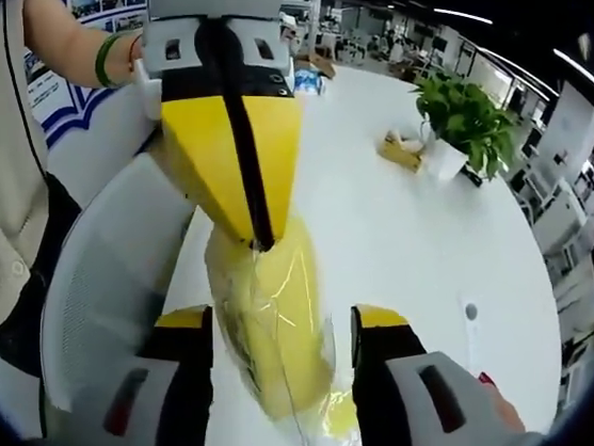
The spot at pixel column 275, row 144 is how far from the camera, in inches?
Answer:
2.5in
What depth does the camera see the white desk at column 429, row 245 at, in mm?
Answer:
448mm
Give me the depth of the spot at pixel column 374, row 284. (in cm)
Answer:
38.3cm
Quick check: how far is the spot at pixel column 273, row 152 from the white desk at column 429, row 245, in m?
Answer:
0.499m
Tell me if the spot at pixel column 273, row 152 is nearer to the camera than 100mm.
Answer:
yes
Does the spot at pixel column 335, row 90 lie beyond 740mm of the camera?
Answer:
yes
